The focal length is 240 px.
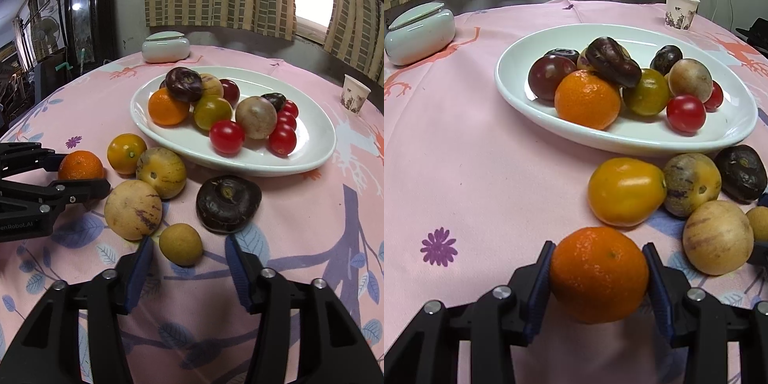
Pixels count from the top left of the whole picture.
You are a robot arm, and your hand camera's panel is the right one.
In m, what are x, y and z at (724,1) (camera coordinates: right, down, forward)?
(0.772, -1.037, 0.806)

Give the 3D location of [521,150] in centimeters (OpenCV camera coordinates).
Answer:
(-4.0, -3.0, 17.0)

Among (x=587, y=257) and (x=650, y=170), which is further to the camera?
(x=650, y=170)

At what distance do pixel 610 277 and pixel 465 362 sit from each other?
8.7cm

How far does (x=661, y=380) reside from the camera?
0.277 feet

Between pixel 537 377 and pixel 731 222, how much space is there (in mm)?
123

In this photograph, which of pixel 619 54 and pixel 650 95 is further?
pixel 650 95

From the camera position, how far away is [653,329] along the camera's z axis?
10.2 cm

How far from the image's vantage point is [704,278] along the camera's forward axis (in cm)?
11.7

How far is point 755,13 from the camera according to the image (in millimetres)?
831

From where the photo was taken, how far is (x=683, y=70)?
163mm

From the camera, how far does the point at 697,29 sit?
0.418 metres

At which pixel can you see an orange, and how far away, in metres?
(599,275), 0.088 metres

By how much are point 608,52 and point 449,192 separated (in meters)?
0.138

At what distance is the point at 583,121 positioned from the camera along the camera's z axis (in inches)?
6.10

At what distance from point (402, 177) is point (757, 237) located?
254 millimetres

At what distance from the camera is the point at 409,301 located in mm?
103

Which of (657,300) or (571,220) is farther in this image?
(571,220)
